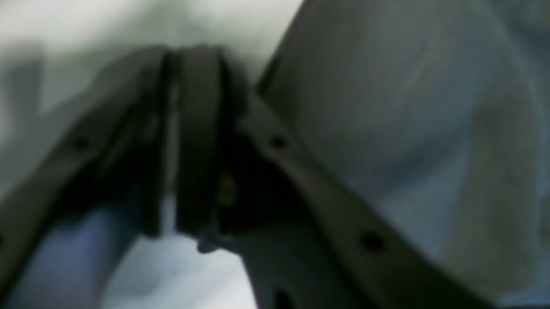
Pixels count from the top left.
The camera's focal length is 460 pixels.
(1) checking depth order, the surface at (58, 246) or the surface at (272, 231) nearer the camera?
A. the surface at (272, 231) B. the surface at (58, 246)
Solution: B.
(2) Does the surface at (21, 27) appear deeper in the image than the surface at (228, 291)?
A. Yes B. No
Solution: B.
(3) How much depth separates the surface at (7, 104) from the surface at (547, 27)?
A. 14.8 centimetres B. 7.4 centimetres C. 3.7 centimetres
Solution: B.
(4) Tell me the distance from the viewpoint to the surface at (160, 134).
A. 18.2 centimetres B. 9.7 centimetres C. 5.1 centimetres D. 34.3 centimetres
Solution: B.
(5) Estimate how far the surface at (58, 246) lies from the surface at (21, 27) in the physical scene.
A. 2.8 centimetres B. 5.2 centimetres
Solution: B.
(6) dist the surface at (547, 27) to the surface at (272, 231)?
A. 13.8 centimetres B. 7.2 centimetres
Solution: A.
